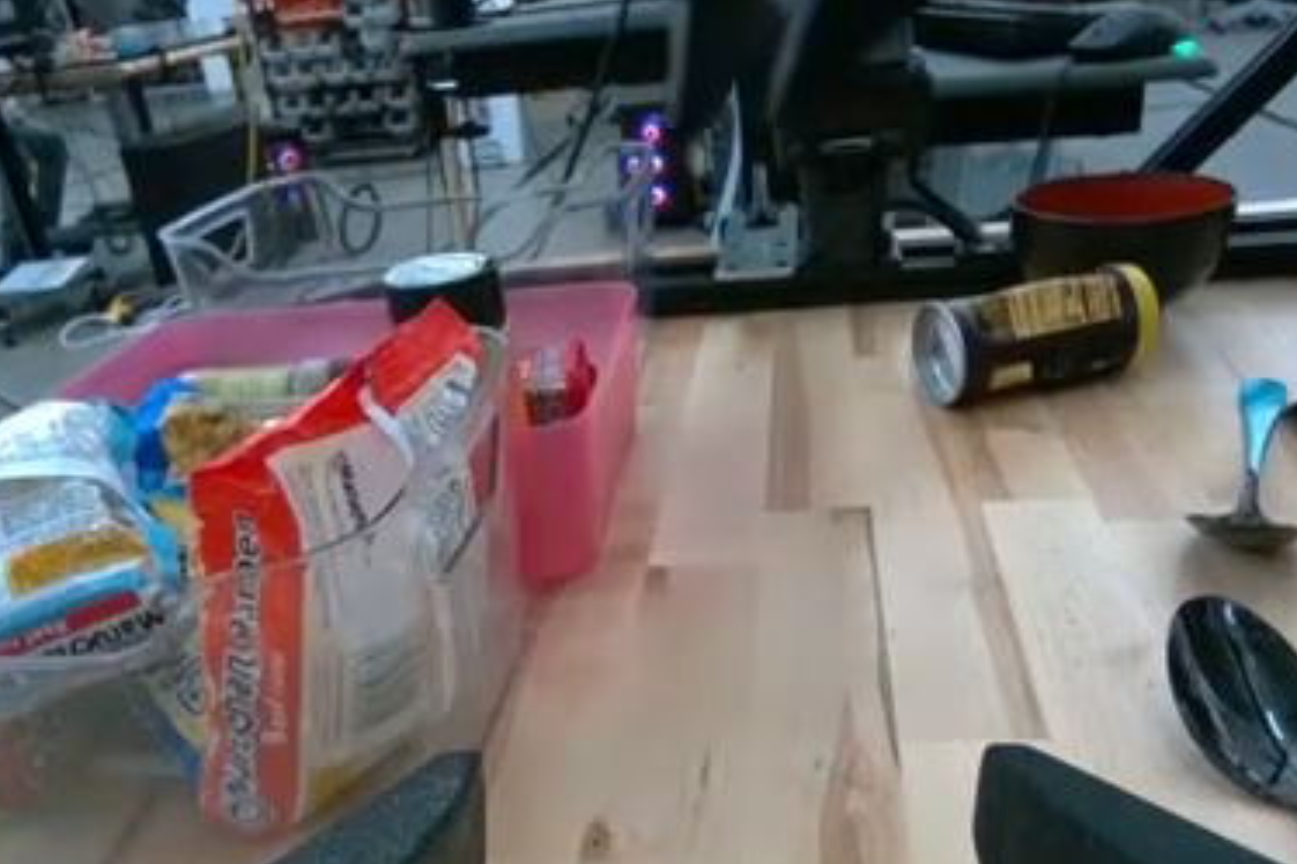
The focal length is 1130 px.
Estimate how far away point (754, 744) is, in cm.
33.9
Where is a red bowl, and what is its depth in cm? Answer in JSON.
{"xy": [1111, 227], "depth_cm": 57.0}
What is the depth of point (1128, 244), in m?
0.573
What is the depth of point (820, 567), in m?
0.426
